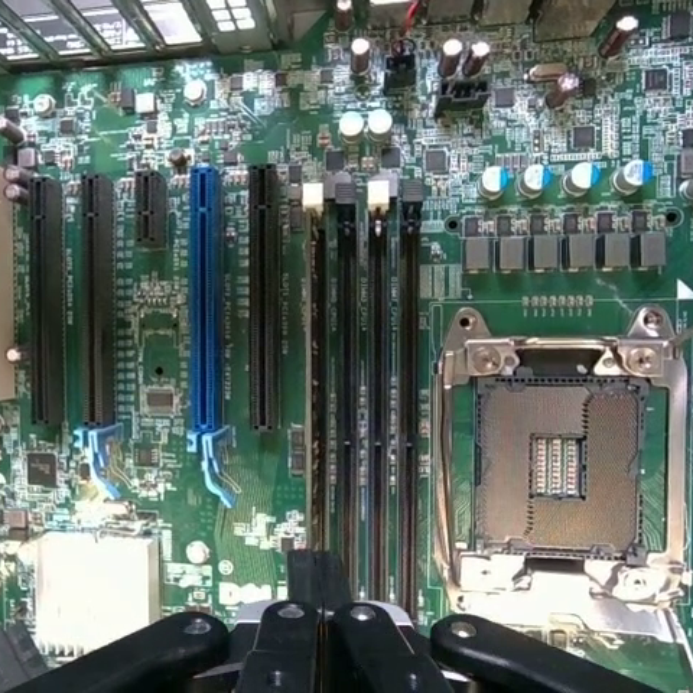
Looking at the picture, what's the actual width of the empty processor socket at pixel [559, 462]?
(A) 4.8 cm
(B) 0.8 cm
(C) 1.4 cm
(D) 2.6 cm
(A) 4.8 cm
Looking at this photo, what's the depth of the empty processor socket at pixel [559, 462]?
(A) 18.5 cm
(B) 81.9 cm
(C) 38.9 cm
(A) 18.5 cm
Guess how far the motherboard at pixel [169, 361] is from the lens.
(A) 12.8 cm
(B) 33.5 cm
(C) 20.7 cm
(C) 20.7 cm
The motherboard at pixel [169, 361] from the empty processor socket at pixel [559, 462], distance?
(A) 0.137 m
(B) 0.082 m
(A) 0.137 m
